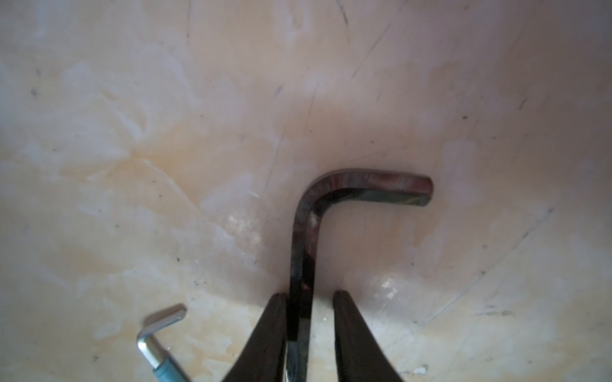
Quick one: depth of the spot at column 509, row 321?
96 mm

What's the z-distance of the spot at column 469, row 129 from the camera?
77 mm

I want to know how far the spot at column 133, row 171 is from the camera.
87 mm

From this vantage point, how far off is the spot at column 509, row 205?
83 mm

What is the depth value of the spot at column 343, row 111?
78 mm

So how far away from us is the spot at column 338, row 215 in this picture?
87 mm

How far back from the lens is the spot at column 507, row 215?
84 mm

